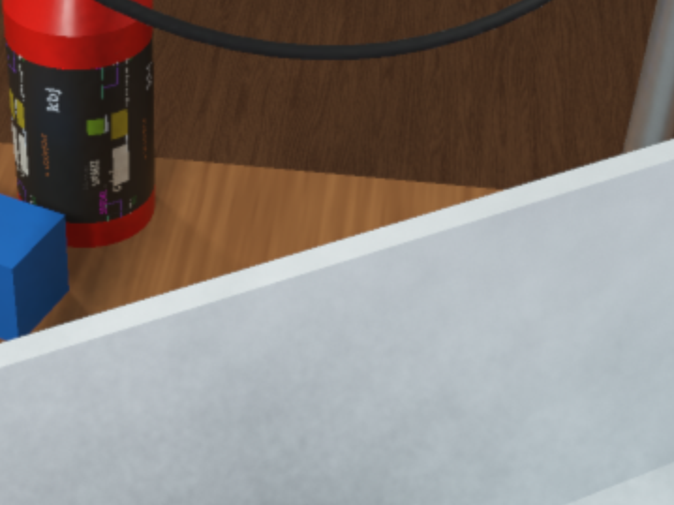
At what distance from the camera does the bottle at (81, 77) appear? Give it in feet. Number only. 2.3
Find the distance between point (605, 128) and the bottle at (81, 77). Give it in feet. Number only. 6.1
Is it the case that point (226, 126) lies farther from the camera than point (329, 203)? yes
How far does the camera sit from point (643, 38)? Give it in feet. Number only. 8.9
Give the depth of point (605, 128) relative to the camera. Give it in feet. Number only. 8.1
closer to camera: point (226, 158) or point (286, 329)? point (286, 329)
